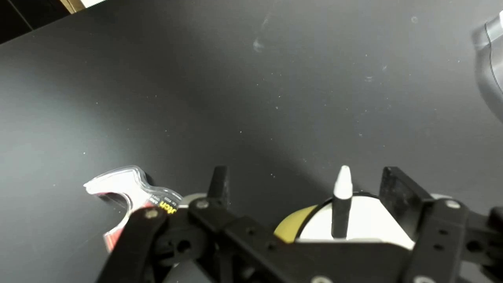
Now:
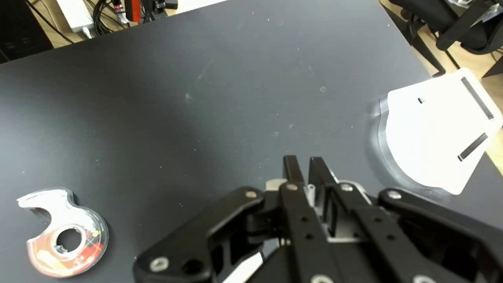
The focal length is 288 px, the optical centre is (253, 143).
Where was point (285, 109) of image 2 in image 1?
[374, 48]
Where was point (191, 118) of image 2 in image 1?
[265, 70]
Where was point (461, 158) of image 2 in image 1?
out of view
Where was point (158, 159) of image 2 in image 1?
[235, 123]
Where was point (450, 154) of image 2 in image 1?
out of view
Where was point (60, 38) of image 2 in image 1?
hidden
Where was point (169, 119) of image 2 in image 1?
[240, 73]
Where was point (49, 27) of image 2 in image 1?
hidden
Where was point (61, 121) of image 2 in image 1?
[116, 88]
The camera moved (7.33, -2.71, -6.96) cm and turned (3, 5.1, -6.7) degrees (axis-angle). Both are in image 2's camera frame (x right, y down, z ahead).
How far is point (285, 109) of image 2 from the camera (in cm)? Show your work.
In image 1: (374, 48)
Lens distortion: small
Corrected for the turn = (374, 48) rotated by (-3, -5.1, 6.7) degrees = (352, 80)
Parallax in x = 352 - 285 = 67 px
Pixels from centre = 352 - 253 = 99 px
Depth = (focal length * move right - pixels from centre * move ahead) / parallax = (288 * 7.33 - 99 * (-6.96)) / 67 = (2111.04 - (-689.04)) / 67 = 2800.08 / 67 = 41.8 cm
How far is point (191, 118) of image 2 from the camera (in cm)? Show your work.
In image 1: (265, 70)
Lens distortion: small
Corrected for the turn = (265, 70) rotated by (-3, -5.1, 6.7) degrees = (247, 86)
Parallax in x = 247 - 191 = 56 px
Pixels from centre = 247 - 253 = -6 px
Depth = (focal length * move right - pixels from centre * move ahead) / parallax = (288 * 7.33 - (-6) * (-6.96)) / 56 = (2111.04 - 41.76) / 56 = 2069.28 / 56 = 37.0 cm
